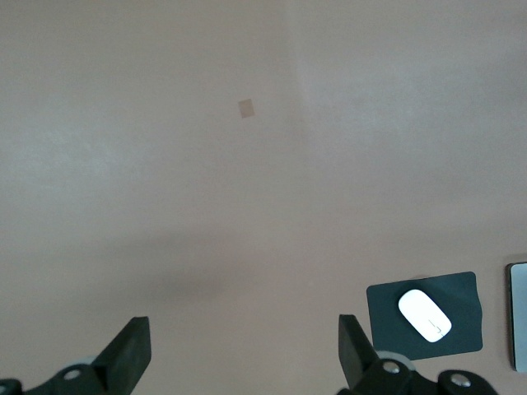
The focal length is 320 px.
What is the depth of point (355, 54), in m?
0.554
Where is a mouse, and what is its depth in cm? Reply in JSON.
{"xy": [425, 316], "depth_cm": 58.5}
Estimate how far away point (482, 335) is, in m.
0.610
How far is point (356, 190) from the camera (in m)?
0.582
